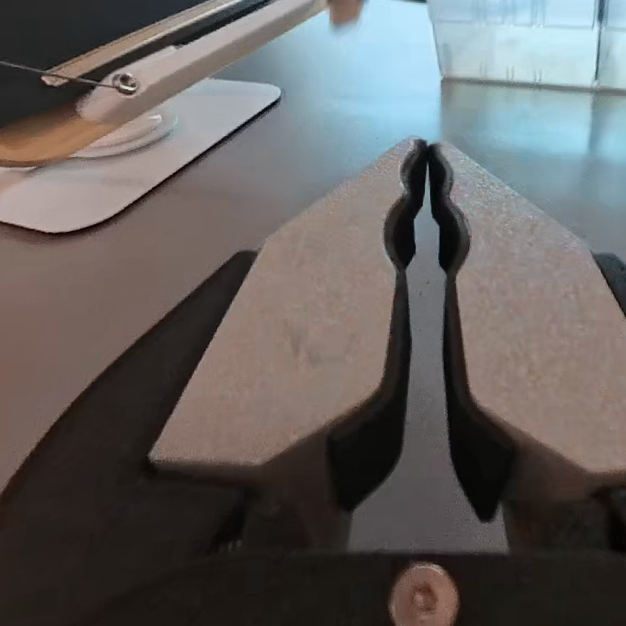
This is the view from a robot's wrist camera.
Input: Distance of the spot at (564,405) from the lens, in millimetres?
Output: 70 millimetres
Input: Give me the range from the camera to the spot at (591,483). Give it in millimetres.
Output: 63 millimetres
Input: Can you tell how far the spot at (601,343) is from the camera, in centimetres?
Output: 7.5 centimetres
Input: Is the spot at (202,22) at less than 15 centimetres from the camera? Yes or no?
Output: no
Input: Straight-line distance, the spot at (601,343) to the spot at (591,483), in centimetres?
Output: 2.1 centimetres
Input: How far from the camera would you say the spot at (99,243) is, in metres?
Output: 0.366 metres
